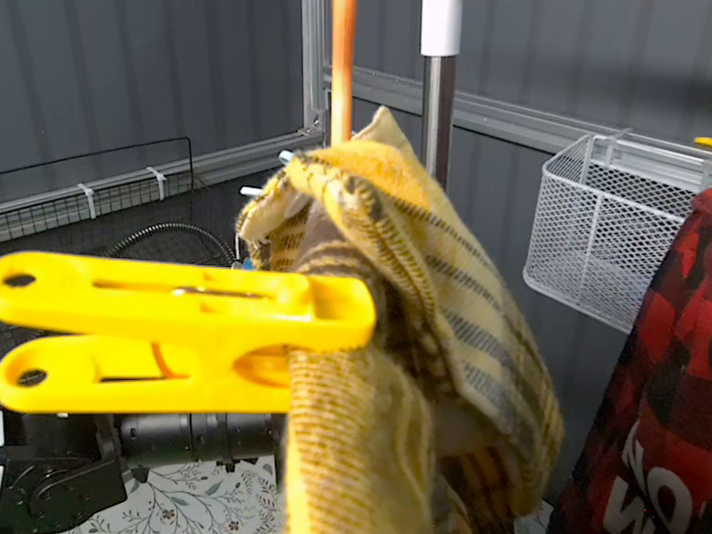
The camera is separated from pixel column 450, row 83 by 0.364 m.
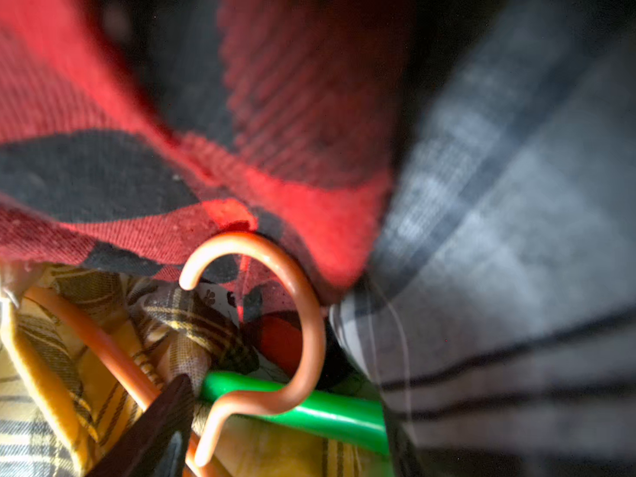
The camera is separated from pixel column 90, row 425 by 0.128 m.
